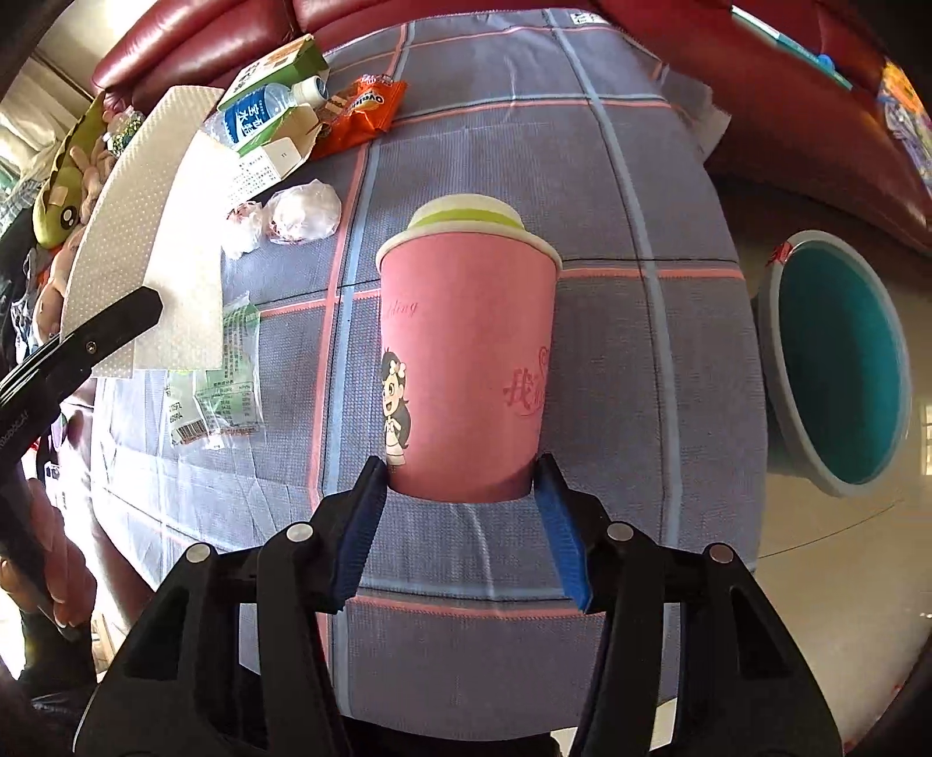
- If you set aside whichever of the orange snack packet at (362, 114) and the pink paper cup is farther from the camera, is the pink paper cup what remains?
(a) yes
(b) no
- a
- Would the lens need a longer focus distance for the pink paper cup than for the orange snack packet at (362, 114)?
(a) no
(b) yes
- a
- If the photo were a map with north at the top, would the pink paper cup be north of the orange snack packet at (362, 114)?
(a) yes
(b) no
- b
